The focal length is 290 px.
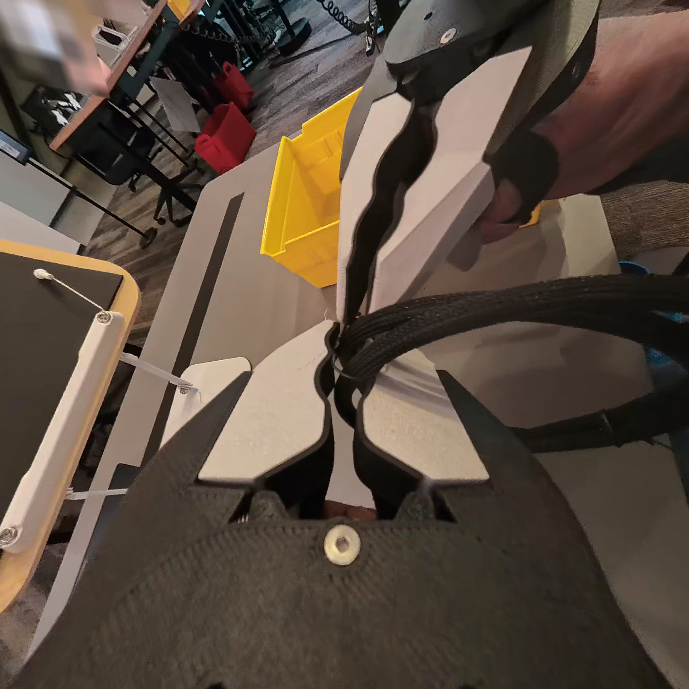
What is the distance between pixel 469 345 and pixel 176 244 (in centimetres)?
283.1

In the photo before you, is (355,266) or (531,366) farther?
(531,366)

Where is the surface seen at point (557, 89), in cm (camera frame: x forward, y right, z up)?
(8.7, 6.4, 7.6)

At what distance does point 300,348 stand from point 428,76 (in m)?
0.126

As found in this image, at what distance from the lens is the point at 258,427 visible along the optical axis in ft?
0.245

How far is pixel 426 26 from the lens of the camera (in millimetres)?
119

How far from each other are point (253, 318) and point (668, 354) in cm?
45.7

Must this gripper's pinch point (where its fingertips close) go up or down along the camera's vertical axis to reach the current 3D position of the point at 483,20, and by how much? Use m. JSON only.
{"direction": "up", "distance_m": 0.103}

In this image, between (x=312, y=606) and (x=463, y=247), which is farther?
(x=463, y=247)

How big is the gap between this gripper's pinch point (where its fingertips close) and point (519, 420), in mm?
189

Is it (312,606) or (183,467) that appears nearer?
(312,606)

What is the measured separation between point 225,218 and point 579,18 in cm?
67.4

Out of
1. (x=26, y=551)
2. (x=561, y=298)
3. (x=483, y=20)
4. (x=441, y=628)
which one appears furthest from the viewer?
(x=26, y=551)

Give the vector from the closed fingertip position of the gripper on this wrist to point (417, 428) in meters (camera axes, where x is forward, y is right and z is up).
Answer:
(-0.068, 0.018, -0.032)

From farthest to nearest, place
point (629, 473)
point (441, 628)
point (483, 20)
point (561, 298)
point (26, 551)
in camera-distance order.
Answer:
point (26, 551) > point (629, 473) > point (483, 20) > point (561, 298) > point (441, 628)

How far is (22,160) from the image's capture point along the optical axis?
6.876ft

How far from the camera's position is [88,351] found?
27.8cm

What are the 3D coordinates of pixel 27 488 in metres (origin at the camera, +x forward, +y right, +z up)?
(0.233, -0.255, -0.116)

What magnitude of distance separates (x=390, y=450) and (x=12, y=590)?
355mm

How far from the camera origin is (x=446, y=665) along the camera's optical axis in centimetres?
3.8

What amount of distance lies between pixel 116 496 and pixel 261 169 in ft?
2.238

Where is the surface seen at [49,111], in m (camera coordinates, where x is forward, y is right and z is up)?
(1.815, -1.851, 1.461)

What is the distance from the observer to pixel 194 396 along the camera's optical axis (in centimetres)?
45.1

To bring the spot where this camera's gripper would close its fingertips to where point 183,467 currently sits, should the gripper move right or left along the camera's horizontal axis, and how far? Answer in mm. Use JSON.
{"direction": "left", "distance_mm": 36}

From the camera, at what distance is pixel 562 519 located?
5.6cm

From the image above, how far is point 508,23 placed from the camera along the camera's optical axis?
98 mm

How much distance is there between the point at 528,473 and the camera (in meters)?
0.064
